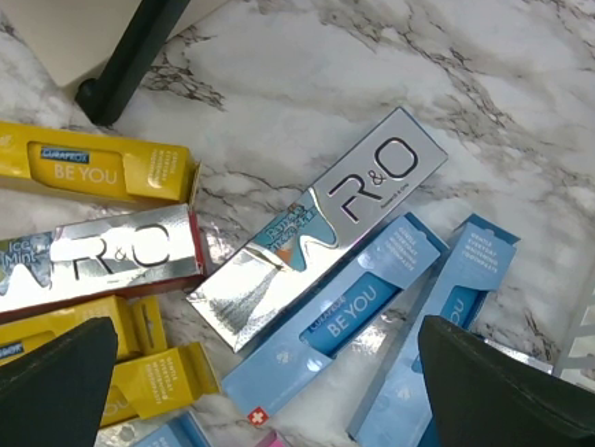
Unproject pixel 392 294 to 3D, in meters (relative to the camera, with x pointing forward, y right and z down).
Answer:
(0.353, 0.062, 0.047)

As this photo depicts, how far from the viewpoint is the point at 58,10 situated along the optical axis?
0.371 meters

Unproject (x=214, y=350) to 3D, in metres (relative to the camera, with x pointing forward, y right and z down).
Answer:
(0.358, -0.056, 0.086)

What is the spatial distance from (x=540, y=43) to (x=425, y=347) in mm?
358

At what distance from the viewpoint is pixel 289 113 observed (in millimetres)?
395

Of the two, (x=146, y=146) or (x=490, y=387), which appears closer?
(x=490, y=387)

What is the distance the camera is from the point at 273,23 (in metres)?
0.409

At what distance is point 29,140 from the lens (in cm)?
34.4

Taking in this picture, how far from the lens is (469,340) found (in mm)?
119

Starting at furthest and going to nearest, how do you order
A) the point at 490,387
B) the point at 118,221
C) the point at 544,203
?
the point at 544,203
the point at 118,221
the point at 490,387

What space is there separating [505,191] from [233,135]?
0.654ft

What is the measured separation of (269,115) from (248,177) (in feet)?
0.158

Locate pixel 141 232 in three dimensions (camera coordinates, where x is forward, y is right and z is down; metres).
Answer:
(0.329, -0.095, 0.006)

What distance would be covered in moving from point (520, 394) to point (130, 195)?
0.974 feet

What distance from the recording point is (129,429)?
1.123 feet

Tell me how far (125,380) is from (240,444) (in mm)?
89

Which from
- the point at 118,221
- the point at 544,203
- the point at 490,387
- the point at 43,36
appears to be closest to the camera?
the point at 490,387

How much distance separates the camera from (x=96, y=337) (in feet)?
0.433

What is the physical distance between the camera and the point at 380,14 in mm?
415

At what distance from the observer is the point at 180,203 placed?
1.101ft

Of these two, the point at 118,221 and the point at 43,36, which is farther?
the point at 43,36

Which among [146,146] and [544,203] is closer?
[146,146]

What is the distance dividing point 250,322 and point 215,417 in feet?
0.256
